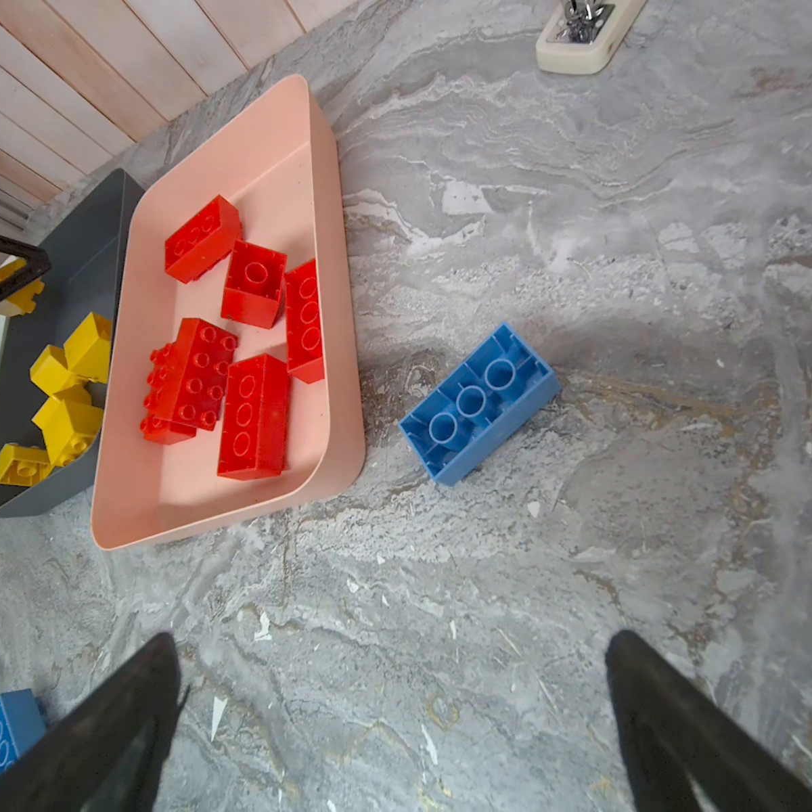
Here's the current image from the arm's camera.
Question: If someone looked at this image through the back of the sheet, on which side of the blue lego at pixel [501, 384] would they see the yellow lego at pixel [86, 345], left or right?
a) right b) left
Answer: a) right

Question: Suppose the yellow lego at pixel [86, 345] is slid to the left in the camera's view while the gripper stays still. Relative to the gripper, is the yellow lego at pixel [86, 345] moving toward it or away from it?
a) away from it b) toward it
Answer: a) away from it

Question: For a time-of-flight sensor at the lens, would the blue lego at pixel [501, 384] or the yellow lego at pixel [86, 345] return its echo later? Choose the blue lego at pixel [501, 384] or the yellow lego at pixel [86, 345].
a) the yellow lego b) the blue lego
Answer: a) the yellow lego

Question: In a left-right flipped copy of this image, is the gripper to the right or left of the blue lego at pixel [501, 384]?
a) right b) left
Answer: a) right

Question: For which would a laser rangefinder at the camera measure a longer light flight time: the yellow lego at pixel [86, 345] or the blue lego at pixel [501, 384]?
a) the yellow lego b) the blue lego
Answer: a) the yellow lego

